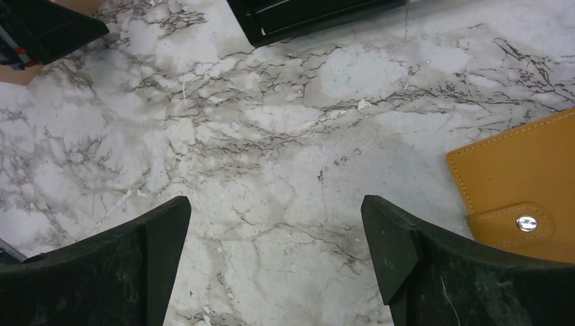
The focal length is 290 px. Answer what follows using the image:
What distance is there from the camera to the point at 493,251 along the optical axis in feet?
0.251

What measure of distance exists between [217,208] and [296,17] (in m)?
0.189

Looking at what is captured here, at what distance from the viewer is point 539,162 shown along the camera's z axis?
16.6cm

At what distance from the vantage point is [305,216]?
251 mm

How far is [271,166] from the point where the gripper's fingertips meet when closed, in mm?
119

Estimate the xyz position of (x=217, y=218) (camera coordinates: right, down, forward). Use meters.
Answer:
(-0.072, 0.053, 0.295)

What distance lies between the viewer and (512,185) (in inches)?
6.74

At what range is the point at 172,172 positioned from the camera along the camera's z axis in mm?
324

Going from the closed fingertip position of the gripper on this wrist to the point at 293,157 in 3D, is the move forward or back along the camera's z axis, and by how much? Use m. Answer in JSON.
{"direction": "forward", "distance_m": 0.107}

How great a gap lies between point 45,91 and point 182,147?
309mm

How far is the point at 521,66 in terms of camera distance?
183 millimetres

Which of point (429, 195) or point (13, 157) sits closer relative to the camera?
point (429, 195)

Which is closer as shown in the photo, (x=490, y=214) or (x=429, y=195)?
(x=490, y=214)

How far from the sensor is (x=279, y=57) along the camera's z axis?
262 mm

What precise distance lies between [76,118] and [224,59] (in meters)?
0.267

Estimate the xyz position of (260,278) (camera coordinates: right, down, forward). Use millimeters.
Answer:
(-27, 105, 272)

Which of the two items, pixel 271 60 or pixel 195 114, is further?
pixel 195 114

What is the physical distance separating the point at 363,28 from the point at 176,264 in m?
0.209

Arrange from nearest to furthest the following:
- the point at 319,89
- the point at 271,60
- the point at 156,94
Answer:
1. the point at 319,89
2. the point at 271,60
3. the point at 156,94

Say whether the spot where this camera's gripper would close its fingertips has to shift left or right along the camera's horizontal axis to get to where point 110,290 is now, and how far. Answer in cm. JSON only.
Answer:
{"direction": "left", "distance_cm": 4.3}

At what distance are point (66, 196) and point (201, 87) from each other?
0.291 metres

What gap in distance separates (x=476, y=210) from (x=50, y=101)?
1.843 ft

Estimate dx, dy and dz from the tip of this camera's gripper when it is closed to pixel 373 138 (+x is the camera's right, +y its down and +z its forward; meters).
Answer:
(0.071, -0.038, 0.076)

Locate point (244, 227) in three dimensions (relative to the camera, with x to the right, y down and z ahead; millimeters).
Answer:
(-43, 60, 281)

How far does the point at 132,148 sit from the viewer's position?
0.355m

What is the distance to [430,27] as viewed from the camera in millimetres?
206

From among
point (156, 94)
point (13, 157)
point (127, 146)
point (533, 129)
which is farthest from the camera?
point (13, 157)
